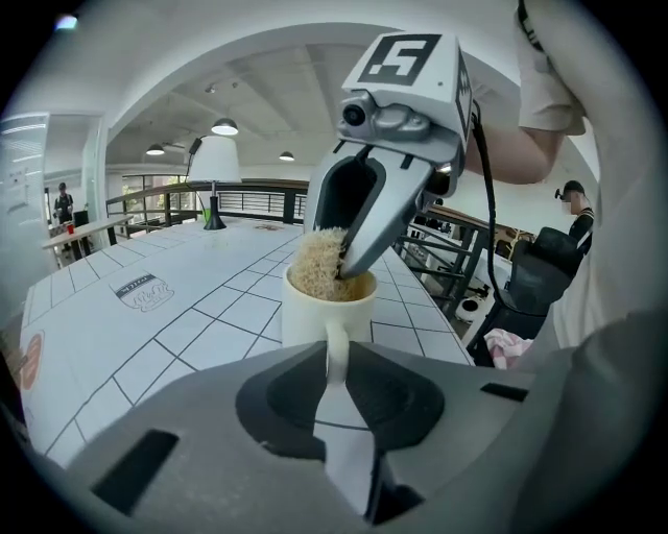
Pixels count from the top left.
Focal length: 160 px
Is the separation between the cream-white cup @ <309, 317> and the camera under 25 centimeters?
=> yep
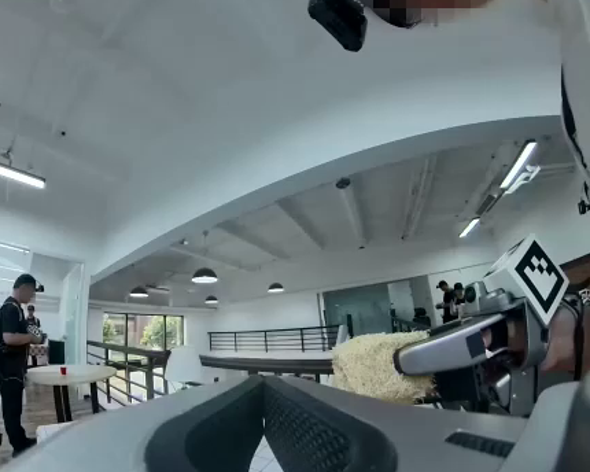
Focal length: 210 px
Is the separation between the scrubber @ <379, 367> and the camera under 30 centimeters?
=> yep
